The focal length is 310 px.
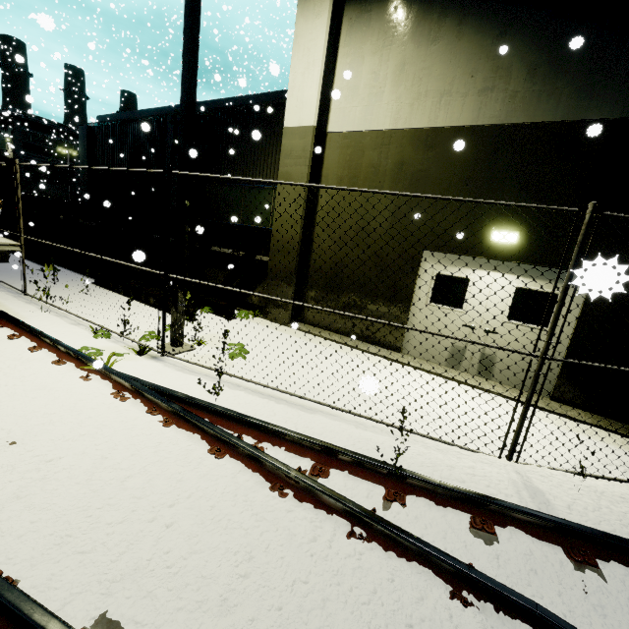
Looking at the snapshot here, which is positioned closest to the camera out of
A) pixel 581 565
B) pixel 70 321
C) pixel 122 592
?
pixel 122 592

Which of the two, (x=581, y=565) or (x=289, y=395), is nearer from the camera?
(x=581, y=565)

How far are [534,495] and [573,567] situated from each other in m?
0.78

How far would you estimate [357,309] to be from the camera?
8.06 metres

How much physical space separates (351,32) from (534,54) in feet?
13.1

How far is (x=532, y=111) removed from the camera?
5750mm

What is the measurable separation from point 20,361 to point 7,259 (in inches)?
94.3

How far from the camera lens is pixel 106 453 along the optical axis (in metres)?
2.97

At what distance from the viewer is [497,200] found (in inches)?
244

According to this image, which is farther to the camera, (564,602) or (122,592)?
(564,602)

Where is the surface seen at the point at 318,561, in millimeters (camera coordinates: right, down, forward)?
(32, 1770, 2252)

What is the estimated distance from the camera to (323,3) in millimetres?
7059

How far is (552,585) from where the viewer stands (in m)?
2.29

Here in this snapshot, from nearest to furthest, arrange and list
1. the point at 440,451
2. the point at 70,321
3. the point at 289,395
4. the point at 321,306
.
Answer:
the point at 440,451, the point at 289,395, the point at 70,321, the point at 321,306

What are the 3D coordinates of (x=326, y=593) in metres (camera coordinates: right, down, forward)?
(0.08, 1.82, 2.05)

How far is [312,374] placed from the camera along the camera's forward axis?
5.81m

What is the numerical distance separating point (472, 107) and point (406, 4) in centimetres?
274

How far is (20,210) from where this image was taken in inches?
285

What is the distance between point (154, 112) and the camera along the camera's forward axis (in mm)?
25234

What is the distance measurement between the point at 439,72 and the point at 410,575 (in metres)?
8.24

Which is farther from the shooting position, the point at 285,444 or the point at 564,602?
the point at 285,444

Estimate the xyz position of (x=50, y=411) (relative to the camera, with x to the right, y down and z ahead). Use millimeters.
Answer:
(-2897, 1063, 3453)

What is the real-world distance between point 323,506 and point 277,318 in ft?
21.1
